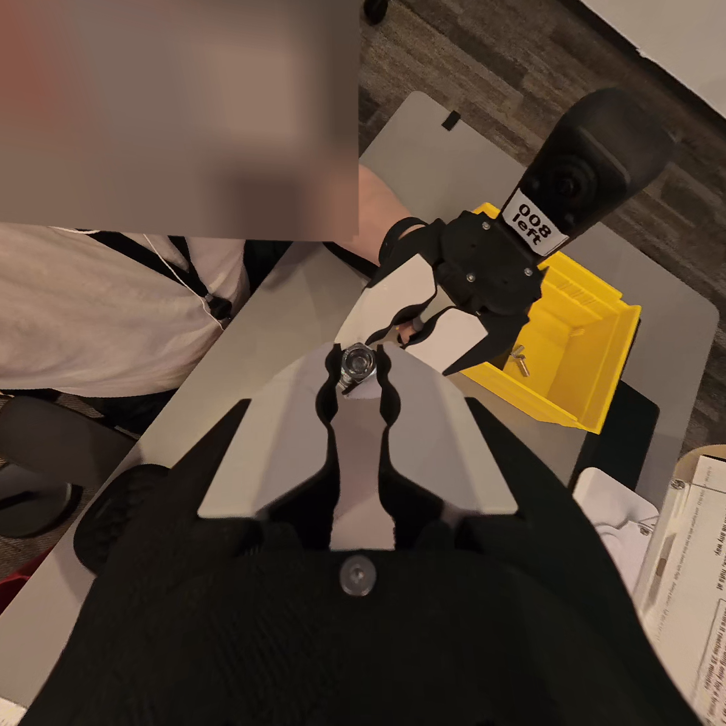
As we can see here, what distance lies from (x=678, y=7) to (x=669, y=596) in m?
2.851

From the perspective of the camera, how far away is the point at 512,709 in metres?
0.038

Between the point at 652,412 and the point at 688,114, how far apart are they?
2578 mm

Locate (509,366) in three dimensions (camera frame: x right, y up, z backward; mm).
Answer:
(242, -7, -505)

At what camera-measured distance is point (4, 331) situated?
0.739 feet

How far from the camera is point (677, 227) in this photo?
1693 millimetres

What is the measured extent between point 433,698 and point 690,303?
879mm

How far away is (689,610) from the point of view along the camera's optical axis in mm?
312

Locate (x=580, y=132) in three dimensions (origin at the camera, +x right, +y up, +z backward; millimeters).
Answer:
(87, 93, -122)

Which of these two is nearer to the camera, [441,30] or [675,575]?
[675,575]

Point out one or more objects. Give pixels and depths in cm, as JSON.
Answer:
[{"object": "sheet holder", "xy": [691, 550], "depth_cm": 33.4}, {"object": "yellow bin", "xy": [570, 353], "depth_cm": 51.9}, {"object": "small bolt", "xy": [520, 361], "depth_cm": 49.8}, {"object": "white stand", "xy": [613, 506], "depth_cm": 49.6}, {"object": "hex nut", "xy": [357, 361], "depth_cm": 14.2}, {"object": "grey table", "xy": [275, 334], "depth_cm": 44.5}]

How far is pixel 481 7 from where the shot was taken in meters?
1.679

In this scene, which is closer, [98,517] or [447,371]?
[447,371]

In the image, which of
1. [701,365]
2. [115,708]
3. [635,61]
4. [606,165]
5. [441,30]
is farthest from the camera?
[635,61]

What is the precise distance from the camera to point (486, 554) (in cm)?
5.6

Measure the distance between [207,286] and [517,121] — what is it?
196.4cm

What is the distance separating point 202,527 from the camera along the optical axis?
0.200 feet

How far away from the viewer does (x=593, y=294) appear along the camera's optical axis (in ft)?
1.533
